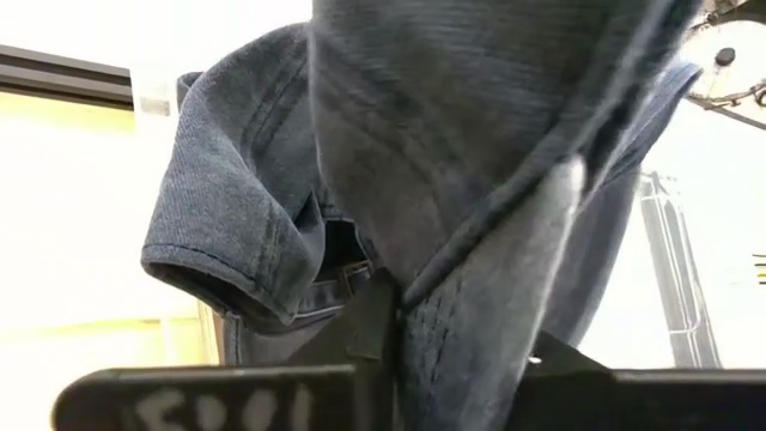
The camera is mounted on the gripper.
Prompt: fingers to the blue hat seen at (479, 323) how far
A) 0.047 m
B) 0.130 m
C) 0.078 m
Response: A

